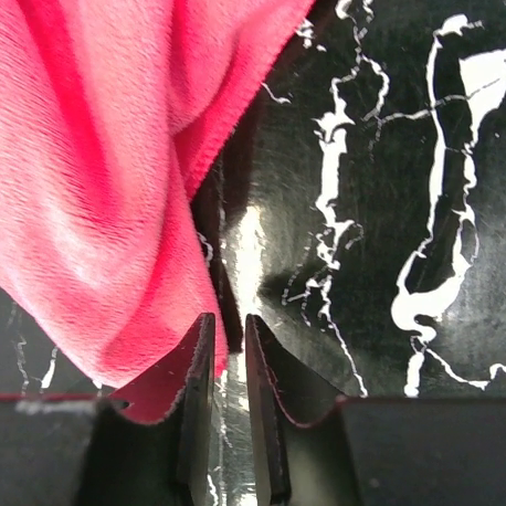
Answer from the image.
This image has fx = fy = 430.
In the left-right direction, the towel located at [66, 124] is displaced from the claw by two inches to the left.
